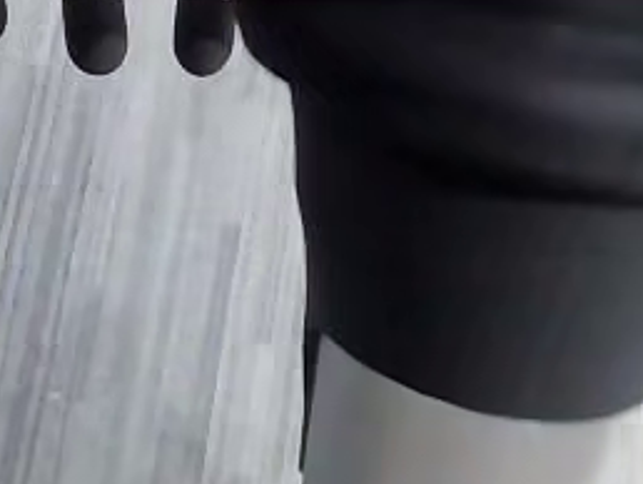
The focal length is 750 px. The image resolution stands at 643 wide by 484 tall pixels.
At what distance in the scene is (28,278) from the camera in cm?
61.7

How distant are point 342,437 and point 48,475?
2.079ft

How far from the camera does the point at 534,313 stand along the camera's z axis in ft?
0.20

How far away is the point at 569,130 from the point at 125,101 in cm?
65.6

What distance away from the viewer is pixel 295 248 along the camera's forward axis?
0.82 metres

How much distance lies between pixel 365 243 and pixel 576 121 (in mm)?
20

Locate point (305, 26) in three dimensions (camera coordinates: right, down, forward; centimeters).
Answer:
(-0.1, -1.7, 5.7)

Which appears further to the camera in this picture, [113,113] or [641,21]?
[113,113]

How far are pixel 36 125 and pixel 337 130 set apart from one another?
61.1 cm

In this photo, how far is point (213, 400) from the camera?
75.0 centimetres

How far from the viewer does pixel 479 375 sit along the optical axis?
66 mm

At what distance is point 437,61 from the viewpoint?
5.5 cm

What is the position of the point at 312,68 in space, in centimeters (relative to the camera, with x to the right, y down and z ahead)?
(-0.1, -1.4, 5.9)

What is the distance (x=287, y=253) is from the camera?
808 mm

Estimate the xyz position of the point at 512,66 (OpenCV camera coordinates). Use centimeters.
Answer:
(1.3, -1.3, 5.4)

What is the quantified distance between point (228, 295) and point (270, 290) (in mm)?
54

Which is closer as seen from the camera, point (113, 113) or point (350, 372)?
point (350, 372)

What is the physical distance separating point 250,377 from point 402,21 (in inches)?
29.35

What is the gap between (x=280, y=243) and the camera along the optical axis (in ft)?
2.62

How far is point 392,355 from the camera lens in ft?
0.22
